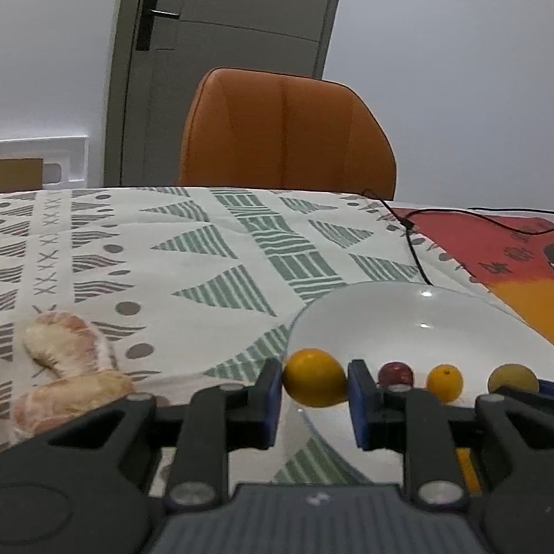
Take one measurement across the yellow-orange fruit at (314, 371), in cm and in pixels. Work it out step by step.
Actual size: about 2.0 cm
Edges: (313, 348), (316, 408)
Size in the image = sqrt((316 - 313)^2 + (408 - 348)^2) = 60 px
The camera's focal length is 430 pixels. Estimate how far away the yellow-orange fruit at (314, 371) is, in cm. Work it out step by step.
Depth = focal length * actual size / size in the image = 430 * 2.0 / 60 = 14.3 cm
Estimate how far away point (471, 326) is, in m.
0.304
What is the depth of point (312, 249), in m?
0.421
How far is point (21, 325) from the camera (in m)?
0.226
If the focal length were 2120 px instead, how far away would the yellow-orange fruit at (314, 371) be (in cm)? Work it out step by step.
Depth = focal length * actual size / size in the image = 2120 * 2.0 / 60 = 70.7 cm
